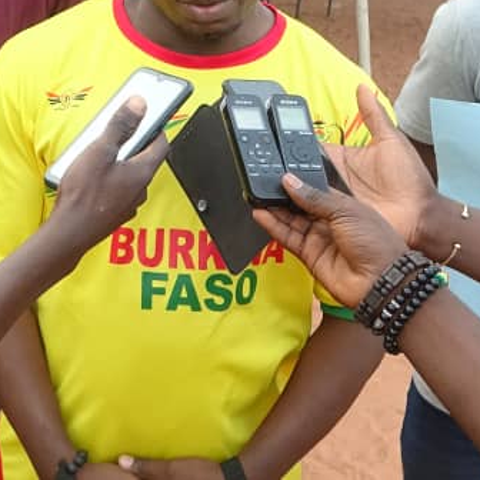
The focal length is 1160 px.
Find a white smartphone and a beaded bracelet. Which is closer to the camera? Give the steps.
White smartphone: pixel (150, 123), depth ≈ 100.7 cm
Beaded bracelet: pixel (413, 305), depth ≈ 89.9 cm
Depths: 89.9 < 100.7
Closer to the camera: beaded bracelet
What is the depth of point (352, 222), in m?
0.951
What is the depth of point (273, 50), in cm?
115.0
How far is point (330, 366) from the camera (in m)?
1.116
